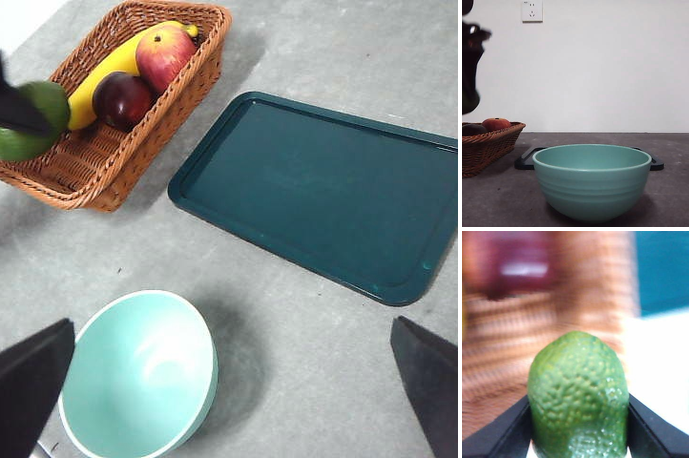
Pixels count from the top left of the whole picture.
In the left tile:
> Need to align with the dark purple fruit at (x=120, y=98): what's my horizontal and vertical correction?
Left 12 cm; up 3 cm.
> Sideways and up-down adjustment to point the claw at the red-orange fruit at (x=164, y=56)?
Left 8 cm; up 8 cm.
> How far ahead of your fingertips is the dark teal tray at (x=331, y=195), counting only the way the gripper faces?
27 cm.
> Along the direction of approach, how far does the avocado at (x=51, y=103) lie ahead of the tips?
34 cm.
> What two moves in the plane perpendicular to the gripper's axis would put the TCP in line with the avocado at (x=51, y=103)?
Left 18 cm; up 3 cm.
> After going 30 cm forward, am I still short of the red-orange fruit at (x=164, y=56)?
Yes.
